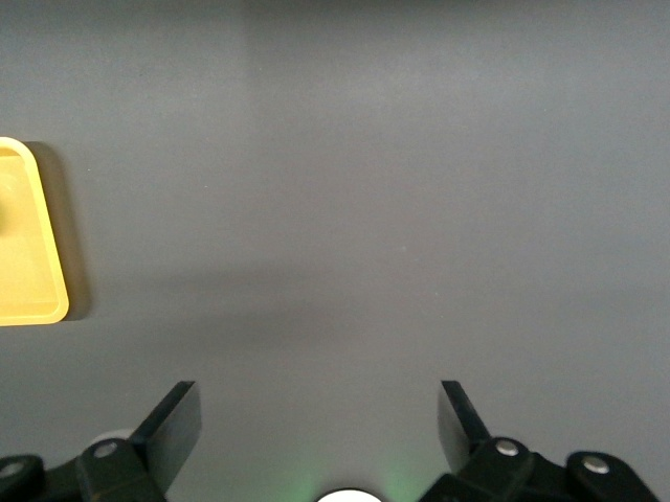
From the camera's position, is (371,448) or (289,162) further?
(371,448)

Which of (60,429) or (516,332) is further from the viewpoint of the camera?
(60,429)

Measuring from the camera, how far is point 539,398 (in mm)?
646

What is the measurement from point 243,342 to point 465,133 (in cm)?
44.5

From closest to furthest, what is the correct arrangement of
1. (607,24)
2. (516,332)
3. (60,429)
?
(607,24) < (516,332) < (60,429)

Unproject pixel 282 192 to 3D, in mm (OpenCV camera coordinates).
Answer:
(-78, -83, 567)

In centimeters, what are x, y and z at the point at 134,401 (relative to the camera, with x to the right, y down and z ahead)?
(-33.1, 24.2, 65.5)

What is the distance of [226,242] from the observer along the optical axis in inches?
23.07

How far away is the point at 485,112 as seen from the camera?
1.763 ft

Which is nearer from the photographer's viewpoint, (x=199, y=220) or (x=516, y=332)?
(x=199, y=220)

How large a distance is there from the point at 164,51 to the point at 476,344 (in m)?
0.60

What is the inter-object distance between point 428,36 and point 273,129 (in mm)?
233

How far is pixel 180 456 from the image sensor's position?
13.1 cm

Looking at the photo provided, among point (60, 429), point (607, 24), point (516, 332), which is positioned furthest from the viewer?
point (60, 429)

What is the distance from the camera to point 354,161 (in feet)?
1.82

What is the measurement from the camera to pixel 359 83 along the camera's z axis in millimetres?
530

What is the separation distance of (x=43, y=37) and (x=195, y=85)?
0.660 ft

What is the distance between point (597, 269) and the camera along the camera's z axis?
0.59 metres

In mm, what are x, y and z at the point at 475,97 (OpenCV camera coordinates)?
(183, -205, 533)

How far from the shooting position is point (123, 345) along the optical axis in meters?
0.63

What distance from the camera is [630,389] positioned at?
2.099 feet

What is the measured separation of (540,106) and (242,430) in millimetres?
663

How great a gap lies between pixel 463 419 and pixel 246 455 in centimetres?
66.1
